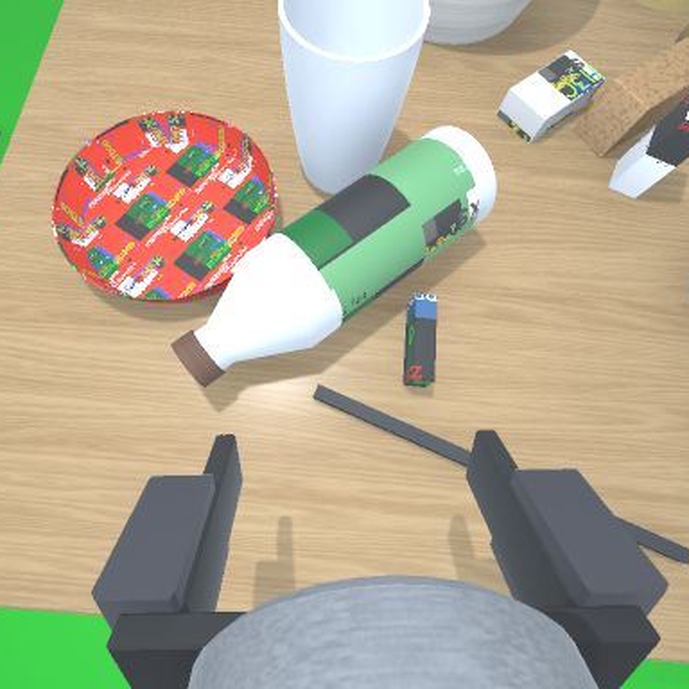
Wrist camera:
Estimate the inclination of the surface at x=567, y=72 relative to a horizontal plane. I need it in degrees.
0

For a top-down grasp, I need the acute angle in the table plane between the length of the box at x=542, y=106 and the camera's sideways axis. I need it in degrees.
38

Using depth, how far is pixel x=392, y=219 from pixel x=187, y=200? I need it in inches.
6

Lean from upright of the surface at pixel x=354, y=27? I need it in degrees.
3

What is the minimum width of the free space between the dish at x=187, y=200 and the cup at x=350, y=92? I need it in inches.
1

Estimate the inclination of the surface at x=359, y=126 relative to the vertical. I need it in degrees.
4

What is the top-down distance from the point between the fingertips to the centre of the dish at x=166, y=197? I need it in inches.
8

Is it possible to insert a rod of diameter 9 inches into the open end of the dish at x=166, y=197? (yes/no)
no

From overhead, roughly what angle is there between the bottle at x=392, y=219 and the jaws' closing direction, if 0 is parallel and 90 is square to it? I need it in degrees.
37

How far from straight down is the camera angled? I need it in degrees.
17

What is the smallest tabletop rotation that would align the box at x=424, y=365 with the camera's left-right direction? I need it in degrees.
85

